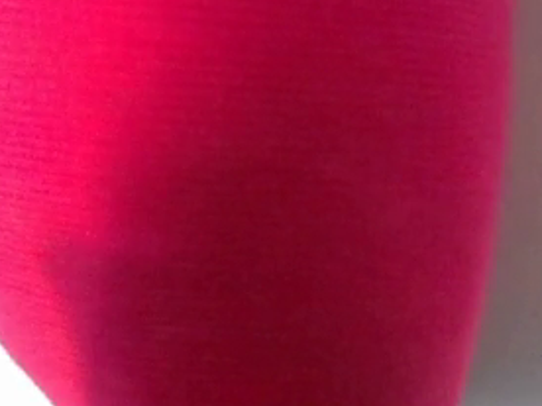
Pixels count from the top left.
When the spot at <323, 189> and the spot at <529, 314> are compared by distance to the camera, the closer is the spot at <323, 189>.
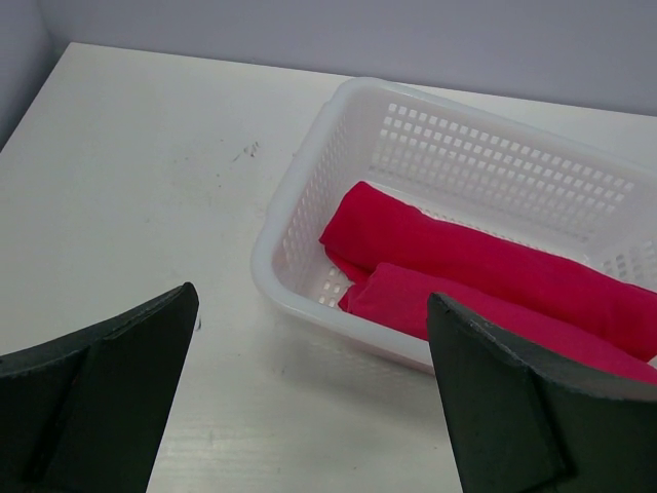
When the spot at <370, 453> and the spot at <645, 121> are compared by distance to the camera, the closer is the spot at <370, 453>.
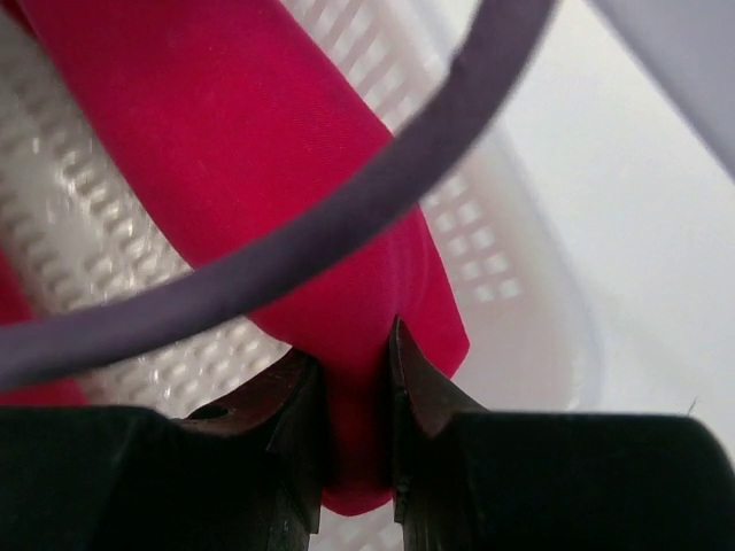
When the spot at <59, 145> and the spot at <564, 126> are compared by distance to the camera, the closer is the spot at <59, 145>.
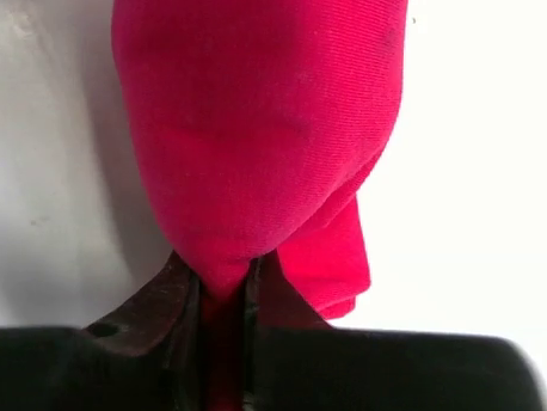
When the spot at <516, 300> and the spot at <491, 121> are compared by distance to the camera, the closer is the spot at <491, 121>.
